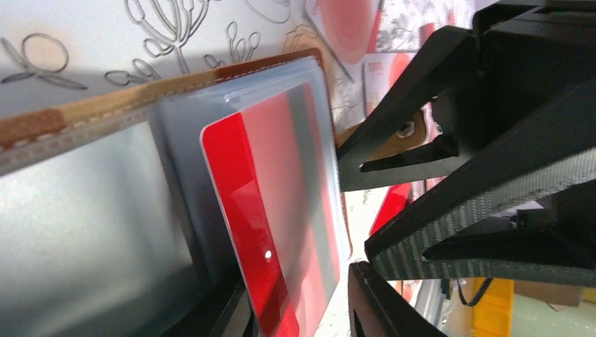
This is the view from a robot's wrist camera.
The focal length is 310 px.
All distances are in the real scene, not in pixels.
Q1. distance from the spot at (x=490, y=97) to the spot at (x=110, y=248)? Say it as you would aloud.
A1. Fourteen centimetres.

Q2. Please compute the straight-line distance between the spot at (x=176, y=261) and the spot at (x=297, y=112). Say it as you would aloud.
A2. Six centimetres.

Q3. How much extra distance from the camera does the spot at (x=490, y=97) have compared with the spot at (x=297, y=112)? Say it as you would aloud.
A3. Three centimetres.

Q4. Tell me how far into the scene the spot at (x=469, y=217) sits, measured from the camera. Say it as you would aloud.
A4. Eight centimetres.

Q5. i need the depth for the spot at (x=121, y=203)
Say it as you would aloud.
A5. Seven centimetres.

